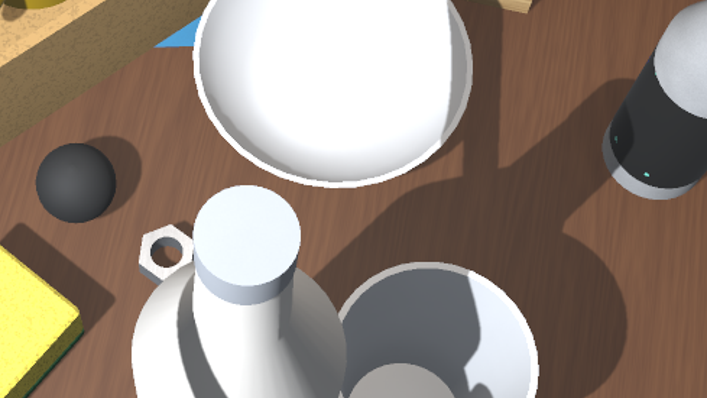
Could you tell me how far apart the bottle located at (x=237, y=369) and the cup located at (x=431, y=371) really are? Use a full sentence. The distance separating the bottle located at (x=237, y=369) and the cup located at (x=431, y=371) is roughly 0.253 m.
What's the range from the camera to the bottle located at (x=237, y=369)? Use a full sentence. From the look of it, the bottle located at (x=237, y=369) is 0.451 m from the camera.
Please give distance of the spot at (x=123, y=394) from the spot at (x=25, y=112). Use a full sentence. The real-world distance between the spot at (x=123, y=394) and the spot at (x=25, y=112) is approximately 0.152 m.
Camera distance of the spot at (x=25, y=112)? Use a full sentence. Measured from the camera, the spot at (x=25, y=112) is 0.708 m away.
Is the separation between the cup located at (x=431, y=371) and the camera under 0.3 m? nope
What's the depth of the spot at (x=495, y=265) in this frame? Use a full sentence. The estimated depth of the spot at (x=495, y=265) from the camera is 0.721 m.
